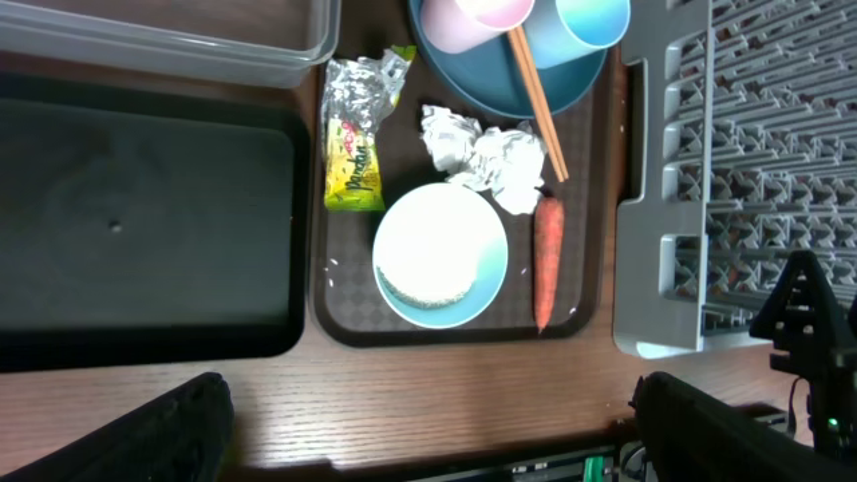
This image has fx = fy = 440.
### If a vertical line through the gripper splits the frame and I delete the piece lacking the carrot, is it the left or right piece that gets deleted?
Left.

### If the foil snack wrapper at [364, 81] were moved slightly leftward in the frame, would it get farther from the carrot in the image?
Yes.

